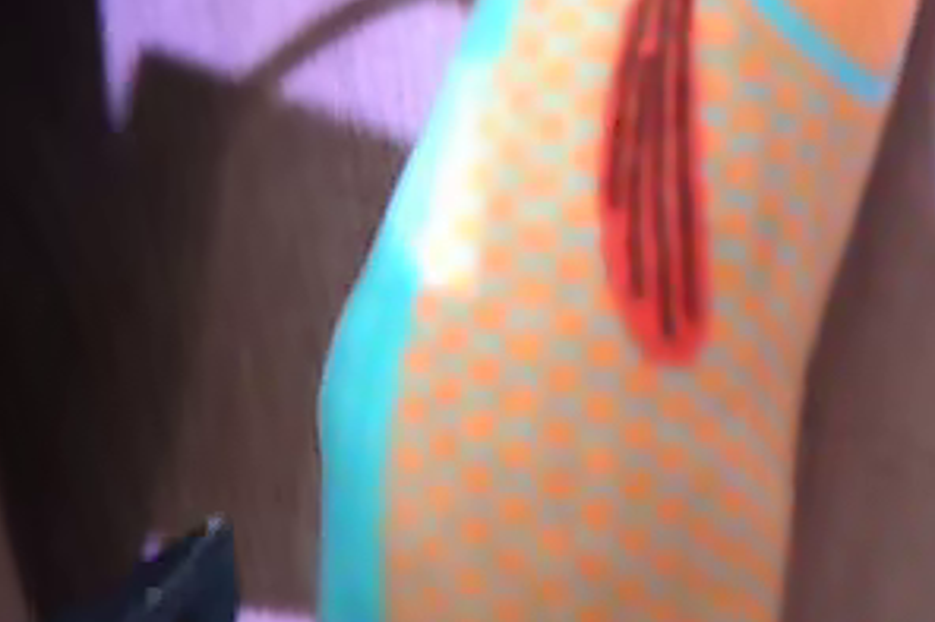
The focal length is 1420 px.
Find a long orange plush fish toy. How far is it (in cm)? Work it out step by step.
Location: (630, 389)
Opposite edges: (396, 186), (832, 276)
Size in pixels = √((832 − 396)² + (276 − 186)²) = 445 px
True size ≈ 4.6 cm
Depth = focal length × true size ÷ size in pixels = 1420 × 4.6 ÷ 445 = 14.7 cm
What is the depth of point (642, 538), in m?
0.141
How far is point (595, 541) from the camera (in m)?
0.140
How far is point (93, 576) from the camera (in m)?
0.227
